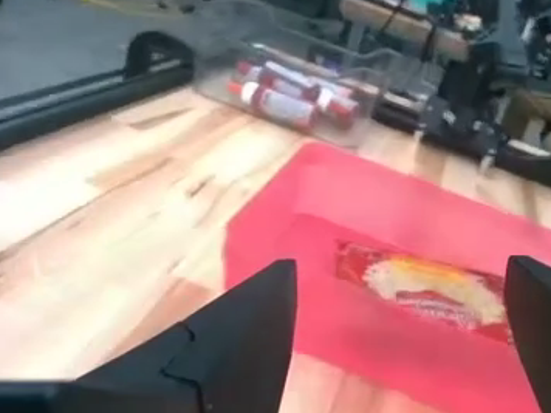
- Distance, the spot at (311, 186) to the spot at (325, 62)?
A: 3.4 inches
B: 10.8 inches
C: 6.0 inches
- B
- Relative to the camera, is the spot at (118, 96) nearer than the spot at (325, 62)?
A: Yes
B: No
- A
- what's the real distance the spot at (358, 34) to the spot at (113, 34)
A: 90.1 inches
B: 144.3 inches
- A
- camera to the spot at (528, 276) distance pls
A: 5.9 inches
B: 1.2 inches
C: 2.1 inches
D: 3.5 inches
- D
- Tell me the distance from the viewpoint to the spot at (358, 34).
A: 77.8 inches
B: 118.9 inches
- A
